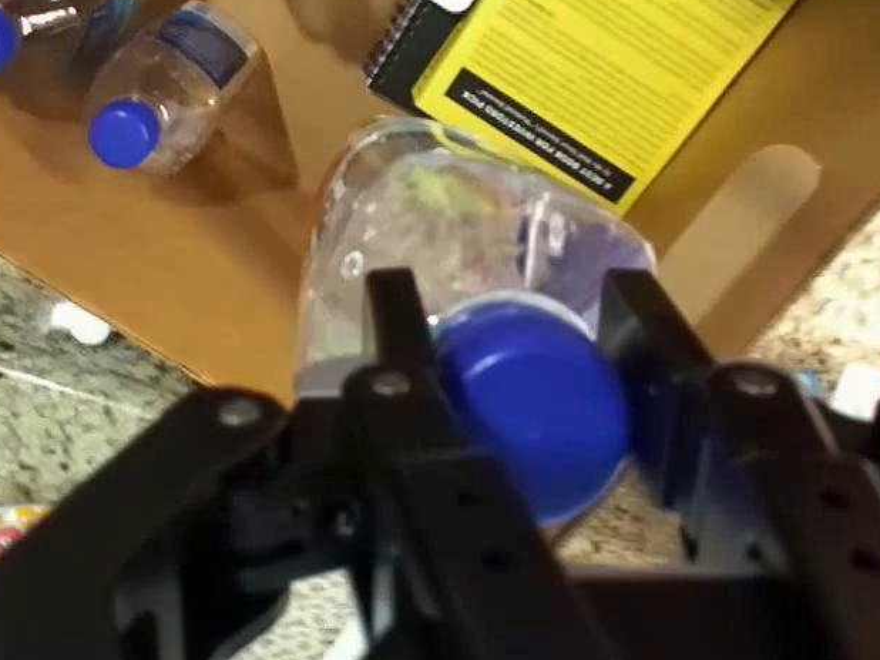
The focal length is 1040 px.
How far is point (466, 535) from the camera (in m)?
0.092
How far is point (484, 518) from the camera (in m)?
0.095
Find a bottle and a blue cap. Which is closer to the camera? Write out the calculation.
Bottle: at (174, 74), depth ≈ 51.8 cm
Blue cap: at (528, 377), depth ≈ 14.7 cm
Depths: 14.7 < 51.8
Closer: blue cap
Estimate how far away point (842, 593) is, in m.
0.084
